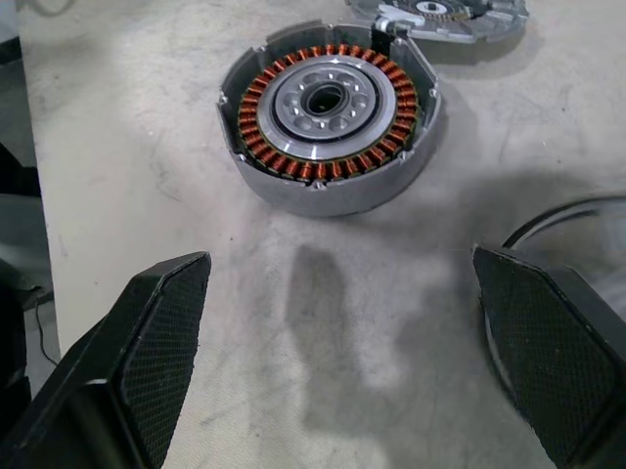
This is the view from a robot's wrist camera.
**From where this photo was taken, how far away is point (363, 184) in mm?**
It's about 147 millimeters away.

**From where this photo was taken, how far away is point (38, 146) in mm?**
It's about 221 millimeters away.

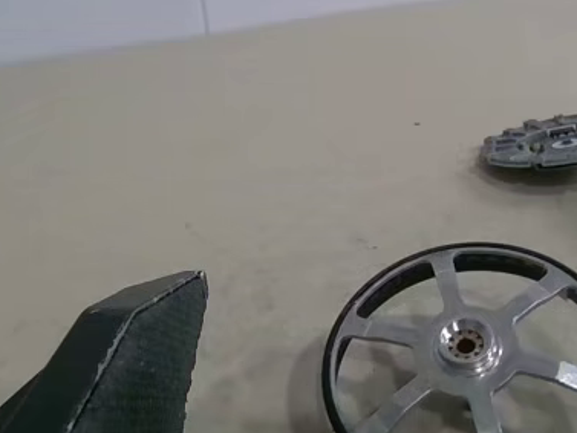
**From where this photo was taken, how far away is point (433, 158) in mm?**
It's about 344 millimeters away.

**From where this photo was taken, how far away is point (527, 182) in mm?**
It's about 304 millimeters away.

